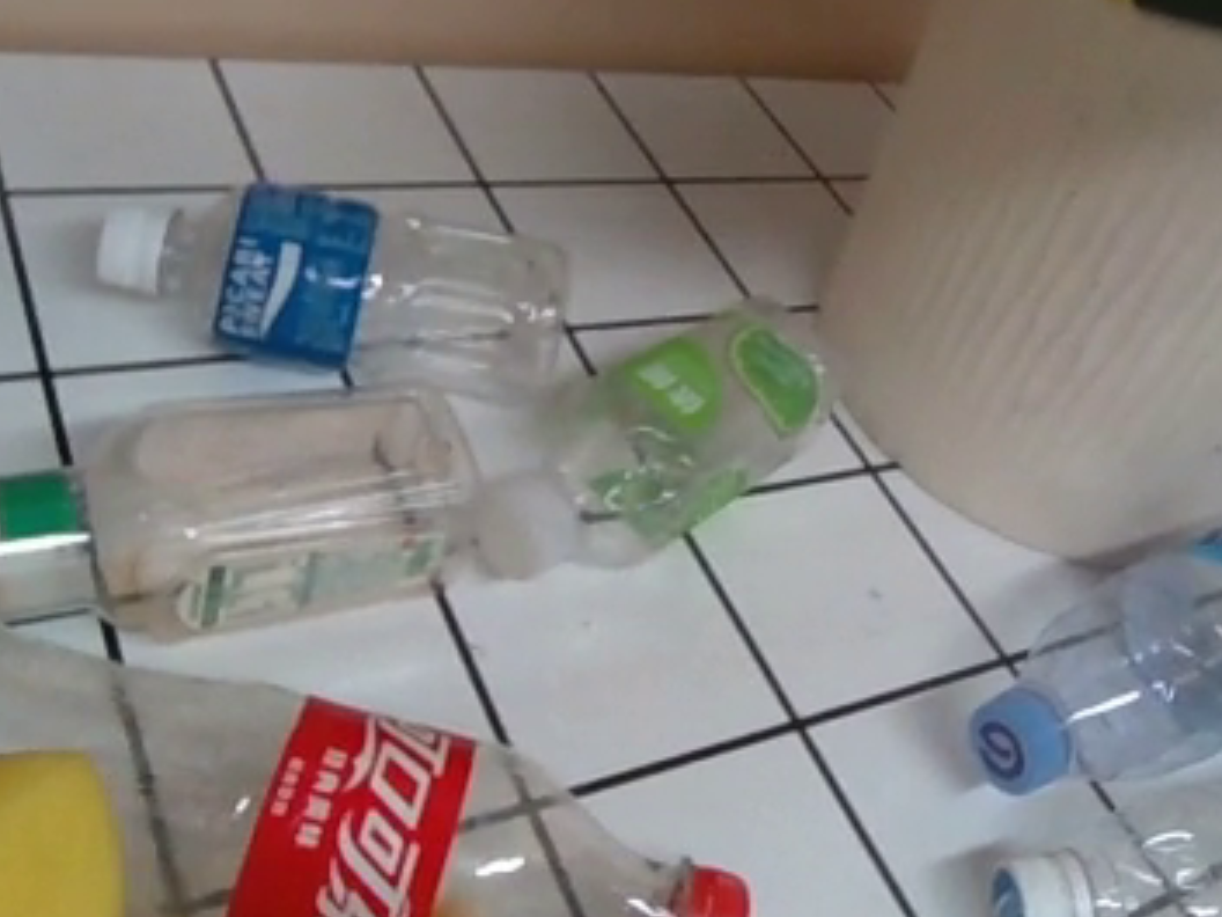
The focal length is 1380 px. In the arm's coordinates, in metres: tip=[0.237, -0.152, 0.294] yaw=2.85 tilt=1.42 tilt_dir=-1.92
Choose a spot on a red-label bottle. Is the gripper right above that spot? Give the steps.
Red-label bottle: pixel (400, 849)
Spot straight below the gripper: below the image
Gap right in the image ≈ -0.010 m
Gap up in the image ≈ 0.134 m
Image right, in the arm's axes = (cos(yaw), sin(yaw)) = (cos(2.85), sin(2.85)) = (-0.958, 0.287)
Image up, in the arm's axes = (-sin(yaw), cos(yaw)) = (-0.287, -0.958)
Move = gap right × image right + gap up × image up = -0.010 × (-0.958, 0.287) + 0.134 × (-0.287, -0.958) = (-0.029, -0.131) m
Target = tip + move = (0.237, -0.152) + (-0.029, -0.131) = (0.208, -0.283) m
Length of the move = √((-0.029)² + (-0.131)²) = 0.134 m
Lined up (within 0.02 m)? 0.134 ≥ 0.02, so no
